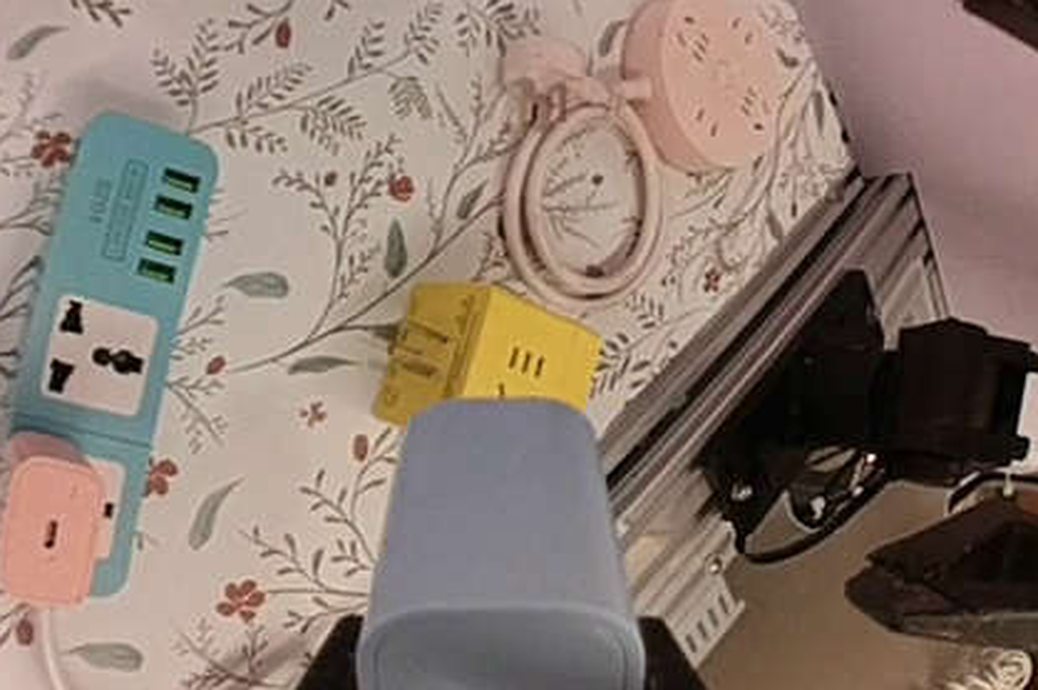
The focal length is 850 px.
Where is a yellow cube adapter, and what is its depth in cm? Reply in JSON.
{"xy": [470, 341], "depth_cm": 30.2}
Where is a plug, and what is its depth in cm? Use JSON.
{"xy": [50, 534], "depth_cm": 19.7}
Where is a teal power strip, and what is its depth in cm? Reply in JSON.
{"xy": [140, 187], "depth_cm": 25.9}
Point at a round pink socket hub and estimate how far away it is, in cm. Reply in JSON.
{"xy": [701, 50], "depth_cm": 42.8}
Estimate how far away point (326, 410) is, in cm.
32.7
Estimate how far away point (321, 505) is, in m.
0.32
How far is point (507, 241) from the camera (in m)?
0.38
